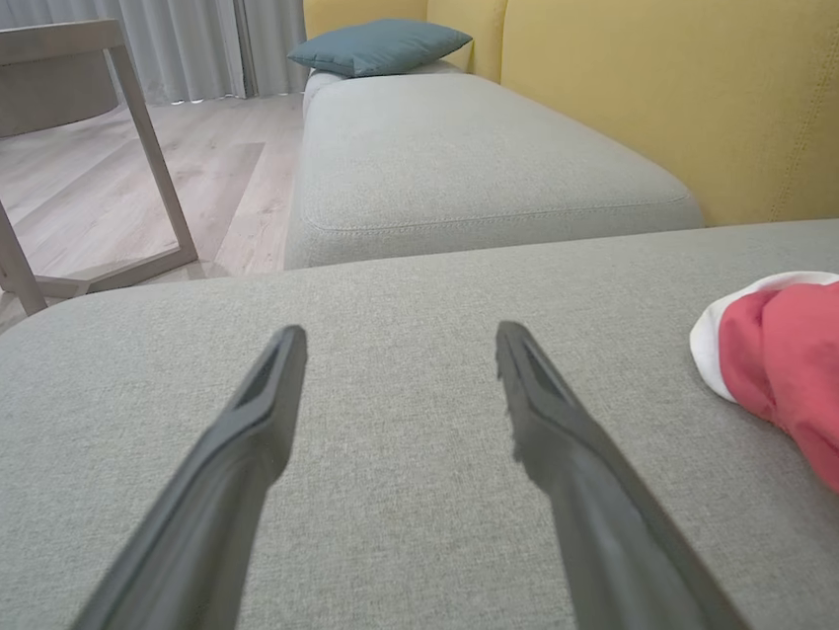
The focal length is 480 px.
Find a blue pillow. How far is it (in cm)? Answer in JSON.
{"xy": [383, 46], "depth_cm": 155.2}
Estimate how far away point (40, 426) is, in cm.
27.6
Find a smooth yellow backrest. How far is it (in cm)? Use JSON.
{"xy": [787, 51], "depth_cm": 54.3}
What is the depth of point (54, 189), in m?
1.859
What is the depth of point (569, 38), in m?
1.064
